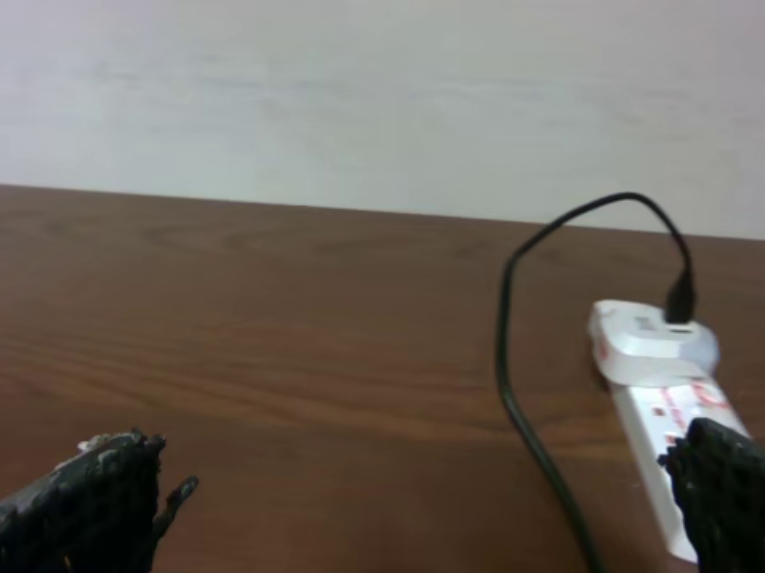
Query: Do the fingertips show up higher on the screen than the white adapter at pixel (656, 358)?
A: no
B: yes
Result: A
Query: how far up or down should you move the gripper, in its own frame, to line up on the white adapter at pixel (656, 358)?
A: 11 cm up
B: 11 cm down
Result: B
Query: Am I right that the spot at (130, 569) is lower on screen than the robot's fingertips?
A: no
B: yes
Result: B
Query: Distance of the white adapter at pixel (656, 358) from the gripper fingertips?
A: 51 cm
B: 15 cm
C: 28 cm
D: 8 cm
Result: C
